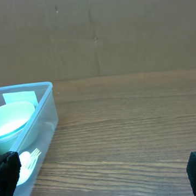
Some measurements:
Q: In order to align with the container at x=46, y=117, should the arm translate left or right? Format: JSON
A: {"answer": "left"}
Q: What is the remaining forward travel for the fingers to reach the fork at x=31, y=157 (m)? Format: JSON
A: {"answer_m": 0.140}
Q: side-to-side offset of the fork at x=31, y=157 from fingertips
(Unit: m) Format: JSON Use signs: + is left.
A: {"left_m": 0.111}
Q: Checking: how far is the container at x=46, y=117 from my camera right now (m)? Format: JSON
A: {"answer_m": 0.349}
